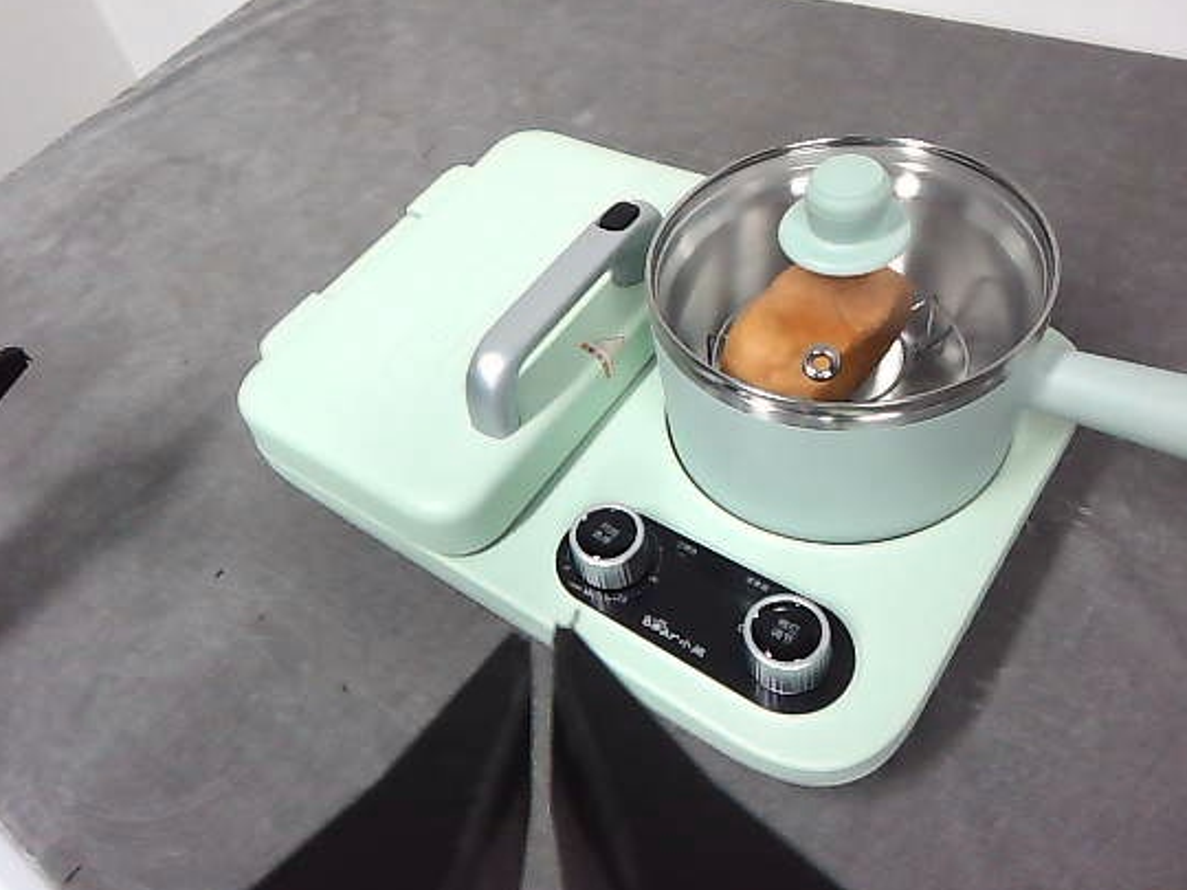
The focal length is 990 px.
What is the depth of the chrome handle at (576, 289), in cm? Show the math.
Physical size ≈ 13.6 cm
Endpoints: (471, 415), (649, 203)
Size in the image = √((649 − 471)² + (415 − 203)²) = 277 px
Distance = focal length × physical size ÷ size in the image = 990 × 13.6 ÷ 277 = 48.6 cm
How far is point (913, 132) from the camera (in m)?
0.67
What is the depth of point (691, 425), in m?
0.42
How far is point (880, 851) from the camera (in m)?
0.40
